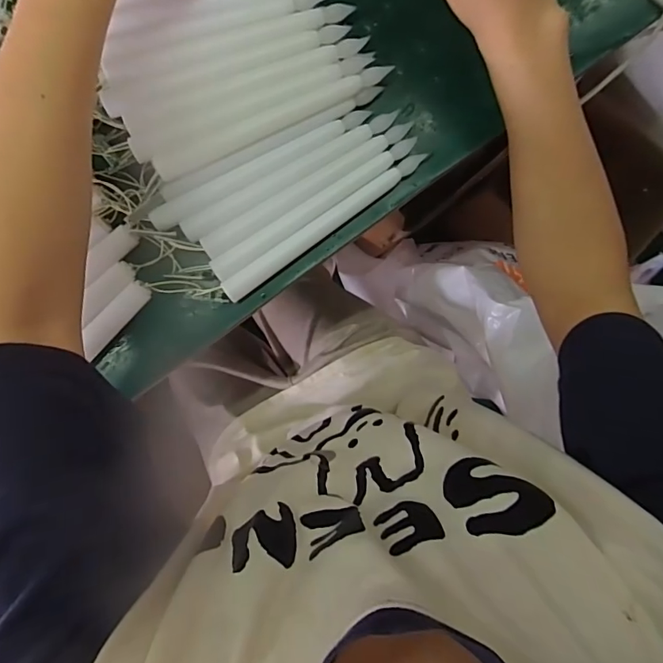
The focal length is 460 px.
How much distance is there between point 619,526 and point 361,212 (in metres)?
0.243

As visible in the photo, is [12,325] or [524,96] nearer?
[12,325]

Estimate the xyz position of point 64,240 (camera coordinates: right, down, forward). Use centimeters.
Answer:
(-14.0, -4.7, 24.2)

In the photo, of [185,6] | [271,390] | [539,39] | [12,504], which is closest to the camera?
[12,504]

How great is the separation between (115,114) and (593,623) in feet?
1.252

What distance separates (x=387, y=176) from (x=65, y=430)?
257 millimetres

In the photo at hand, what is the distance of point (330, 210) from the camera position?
334 mm

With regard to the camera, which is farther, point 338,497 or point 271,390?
point 271,390

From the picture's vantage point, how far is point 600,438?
27.0cm

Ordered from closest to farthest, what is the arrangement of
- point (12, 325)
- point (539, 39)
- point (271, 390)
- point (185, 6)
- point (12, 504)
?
point (12, 504) → point (12, 325) → point (539, 39) → point (185, 6) → point (271, 390)

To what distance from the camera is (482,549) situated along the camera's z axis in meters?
0.221

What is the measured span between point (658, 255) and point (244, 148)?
3.391 feet

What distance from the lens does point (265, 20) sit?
0.313 metres

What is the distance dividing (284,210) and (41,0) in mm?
170

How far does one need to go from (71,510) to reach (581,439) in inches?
10.75

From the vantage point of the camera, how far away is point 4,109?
0.220 metres

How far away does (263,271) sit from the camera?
336 mm

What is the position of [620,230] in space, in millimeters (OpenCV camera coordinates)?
(196, -68, 314)

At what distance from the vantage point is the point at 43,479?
20.4 cm

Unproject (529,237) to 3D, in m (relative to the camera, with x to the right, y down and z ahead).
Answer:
(0.141, -0.067, 0.329)

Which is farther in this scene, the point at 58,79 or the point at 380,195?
the point at 380,195

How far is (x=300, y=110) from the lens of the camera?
0.324 meters

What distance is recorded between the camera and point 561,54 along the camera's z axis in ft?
0.898
